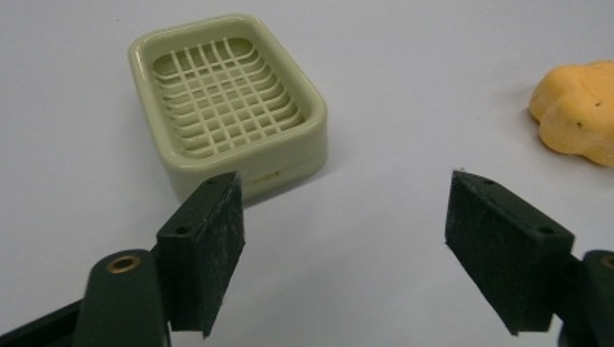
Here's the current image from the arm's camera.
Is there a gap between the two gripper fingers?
Yes, the two fingers are held apart with a clear gap between them.

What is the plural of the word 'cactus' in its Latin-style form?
The Latin-style plural of 'cactus' is 'cacti'.

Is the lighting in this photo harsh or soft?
Soft, with faint shadows

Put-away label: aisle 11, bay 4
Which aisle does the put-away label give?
Aisle 11

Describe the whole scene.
A pale green, rounded rectangular dish with a grid inside sits on a plain light grey surface at the upper left. A yellow-orange lobed object is partly cut off at the right edge. Two dark gripper fingers reach in from the lower corners.

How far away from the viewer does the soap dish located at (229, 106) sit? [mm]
~190 millimetres

